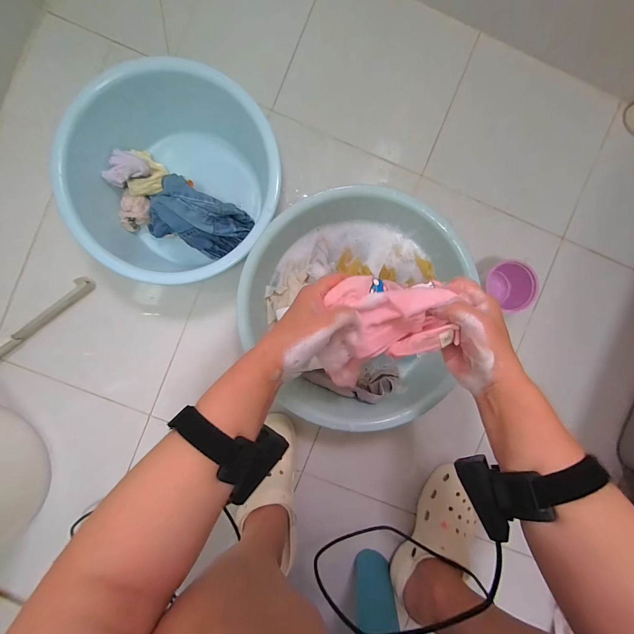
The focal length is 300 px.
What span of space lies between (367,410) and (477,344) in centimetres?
23.0

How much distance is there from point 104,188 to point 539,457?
0.66 metres

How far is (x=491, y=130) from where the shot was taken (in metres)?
0.57

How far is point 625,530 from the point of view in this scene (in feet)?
0.72

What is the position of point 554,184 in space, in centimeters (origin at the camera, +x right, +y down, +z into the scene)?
(45.5, -25.5, 57.9)

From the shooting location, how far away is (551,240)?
0.57 meters

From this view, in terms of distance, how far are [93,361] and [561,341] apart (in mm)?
879

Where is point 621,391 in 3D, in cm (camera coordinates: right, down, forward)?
(59.4, 14.6, 58.9)

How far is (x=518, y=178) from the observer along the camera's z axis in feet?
1.88

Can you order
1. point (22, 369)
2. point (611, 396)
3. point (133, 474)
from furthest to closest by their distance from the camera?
point (611, 396)
point (22, 369)
point (133, 474)

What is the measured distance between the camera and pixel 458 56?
551 mm

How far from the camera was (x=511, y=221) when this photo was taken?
0.58 metres

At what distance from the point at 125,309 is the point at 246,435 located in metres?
0.45

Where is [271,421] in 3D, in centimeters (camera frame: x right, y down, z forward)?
(-7.6, 17.4, 50.6)

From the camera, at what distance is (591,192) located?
0.59 meters

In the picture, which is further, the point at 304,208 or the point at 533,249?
the point at 533,249

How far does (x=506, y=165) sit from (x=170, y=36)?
657 mm

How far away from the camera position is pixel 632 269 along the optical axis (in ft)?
1.91

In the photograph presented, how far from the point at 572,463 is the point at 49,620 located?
36.0 cm

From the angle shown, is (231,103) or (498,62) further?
(498,62)

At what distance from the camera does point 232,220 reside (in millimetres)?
495

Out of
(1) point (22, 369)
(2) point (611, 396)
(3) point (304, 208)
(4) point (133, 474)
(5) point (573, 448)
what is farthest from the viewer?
(2) point (611, 396)
